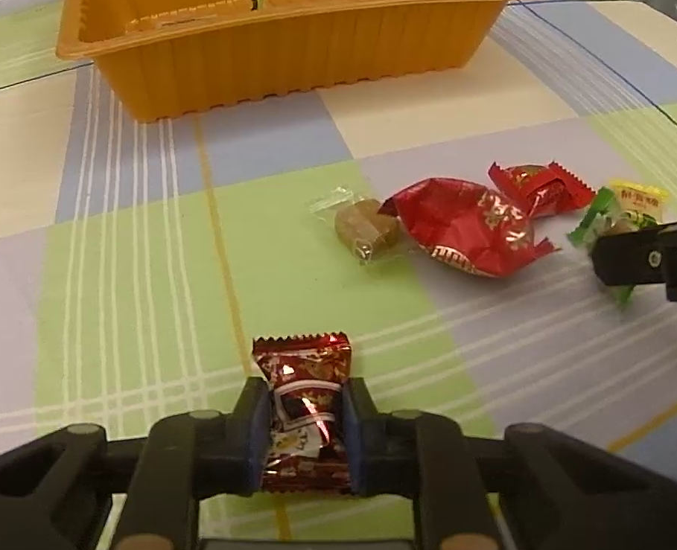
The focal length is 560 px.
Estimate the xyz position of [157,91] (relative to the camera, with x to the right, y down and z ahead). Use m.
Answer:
(-0.096, -0.098, 0.274)

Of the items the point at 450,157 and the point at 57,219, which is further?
the point at 450,157

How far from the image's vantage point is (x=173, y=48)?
250 millimetres

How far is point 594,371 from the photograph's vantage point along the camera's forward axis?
0.615 feet

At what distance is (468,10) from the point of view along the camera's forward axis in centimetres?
29.1

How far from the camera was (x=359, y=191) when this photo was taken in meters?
0.253

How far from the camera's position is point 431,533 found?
0.215 feet

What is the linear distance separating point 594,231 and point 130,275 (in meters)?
0.188

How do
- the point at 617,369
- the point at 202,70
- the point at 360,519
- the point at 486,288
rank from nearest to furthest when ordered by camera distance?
the point at 360,519 → the point at 617,369 → the point at 486,288 → the point at 202,70

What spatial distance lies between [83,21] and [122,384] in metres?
0.203

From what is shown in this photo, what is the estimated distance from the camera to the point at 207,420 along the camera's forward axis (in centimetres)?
10.5

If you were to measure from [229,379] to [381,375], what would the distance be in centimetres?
5.2

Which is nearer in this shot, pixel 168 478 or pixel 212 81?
pixel 168 478

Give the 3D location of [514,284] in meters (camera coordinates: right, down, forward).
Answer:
(0.071, 0.004, 0.216)

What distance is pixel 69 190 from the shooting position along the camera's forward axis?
254 mm

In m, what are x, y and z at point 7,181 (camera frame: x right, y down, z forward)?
(-0.179, -0.050, 0.260)

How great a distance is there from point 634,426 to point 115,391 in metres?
0.183

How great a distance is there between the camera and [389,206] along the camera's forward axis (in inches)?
7.85

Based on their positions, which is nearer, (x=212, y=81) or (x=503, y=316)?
(x=503, y=316)

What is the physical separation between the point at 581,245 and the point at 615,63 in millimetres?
227

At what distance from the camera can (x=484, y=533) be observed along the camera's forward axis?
0.065 meters

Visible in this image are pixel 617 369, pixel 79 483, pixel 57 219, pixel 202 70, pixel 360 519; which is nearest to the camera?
pixel 79 483

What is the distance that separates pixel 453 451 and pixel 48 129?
0.302 metres
